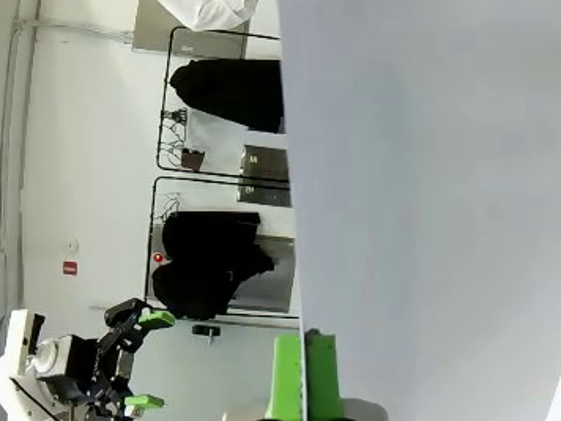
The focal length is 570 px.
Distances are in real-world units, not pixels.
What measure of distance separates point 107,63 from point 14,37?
0.767 m

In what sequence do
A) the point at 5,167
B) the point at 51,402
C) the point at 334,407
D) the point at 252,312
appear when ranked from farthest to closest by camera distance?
the point at 252,312
the point at 5,167
the point at 51,402
the point at 334,407

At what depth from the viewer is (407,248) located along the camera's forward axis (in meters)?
0.159

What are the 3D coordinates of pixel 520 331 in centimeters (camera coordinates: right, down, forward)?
(8.4, 4.3, 18.5)

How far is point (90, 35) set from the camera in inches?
162.07

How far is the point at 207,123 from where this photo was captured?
4283mm

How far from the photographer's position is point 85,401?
628 millimetres

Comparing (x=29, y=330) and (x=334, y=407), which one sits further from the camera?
(x=29, y=330)

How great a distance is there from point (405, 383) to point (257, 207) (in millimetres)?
4305

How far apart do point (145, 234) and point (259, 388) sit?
1.714m

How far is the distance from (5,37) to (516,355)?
4214 mm

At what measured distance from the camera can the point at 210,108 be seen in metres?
3.918

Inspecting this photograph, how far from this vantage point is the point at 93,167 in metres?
4.363

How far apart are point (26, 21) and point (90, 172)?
1.303m

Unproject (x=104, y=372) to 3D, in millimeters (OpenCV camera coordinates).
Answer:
(-197, 181, 598)

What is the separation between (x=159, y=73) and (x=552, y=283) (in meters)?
4.313

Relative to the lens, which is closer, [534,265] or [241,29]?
[534,265]

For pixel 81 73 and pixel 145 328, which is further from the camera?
pixel 81 73

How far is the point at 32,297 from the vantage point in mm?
4578

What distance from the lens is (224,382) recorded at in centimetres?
490.6

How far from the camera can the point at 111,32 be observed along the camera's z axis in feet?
13.512

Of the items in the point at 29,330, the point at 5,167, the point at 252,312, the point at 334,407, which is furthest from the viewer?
the point at 252,312

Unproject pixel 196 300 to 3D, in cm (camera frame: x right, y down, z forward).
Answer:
(-67.2, 71.4, 445.7)
